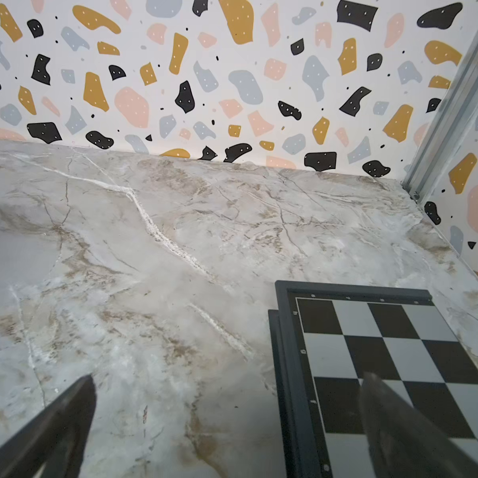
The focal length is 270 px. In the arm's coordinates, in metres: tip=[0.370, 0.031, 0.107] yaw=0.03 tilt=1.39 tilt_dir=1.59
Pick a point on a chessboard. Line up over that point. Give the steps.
Chessboard: at (344, 331)
Where the gripper would land: (214, 474)
Gap right in the image ~ 0.086 m
Gap up in the image ~ 0.065 m
Image right, in the arm's axes = (cos(yaw), sin(yaw)) = (cos(0.03), sin(0.03)) = (1.000, 0.030)
Image up, in the arm's axes = (-sin(yaw), cos(yaw)) = (-0.030, 1.000)
Move = gap right * image right + gap up * image up = 0.086 * (1.000, 0.030) + 0.065 * (-0.030, 1.000) = (0.084, 0.068) m
New position = tip + move = (0.370, 0.031) + (0.084, 0.068) = (0.454, 0.099) m
Distance to move = sqrt(0.084**2 + 0.068**2) = 0.108 m
Lined up to begin with (within 0.02 m)? 0.108 >= 0.02, so no
